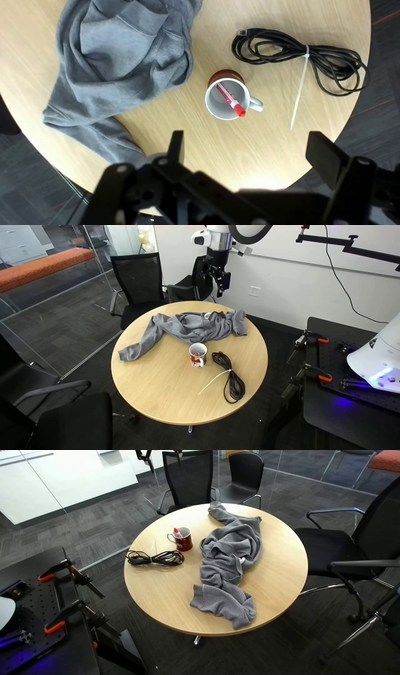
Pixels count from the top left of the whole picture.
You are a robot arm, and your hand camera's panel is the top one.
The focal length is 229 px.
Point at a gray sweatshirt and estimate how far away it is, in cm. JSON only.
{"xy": [112, 65], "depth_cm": 49.1}
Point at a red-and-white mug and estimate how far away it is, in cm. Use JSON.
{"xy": [216, 101], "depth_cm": 55.4}
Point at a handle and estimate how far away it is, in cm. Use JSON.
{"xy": [256, 104], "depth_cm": 48.5}
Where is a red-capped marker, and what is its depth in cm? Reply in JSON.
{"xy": [229, 97], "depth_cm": 49.5}
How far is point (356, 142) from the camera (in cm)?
145.9
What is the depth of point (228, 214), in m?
0.073
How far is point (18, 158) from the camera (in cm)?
164.8
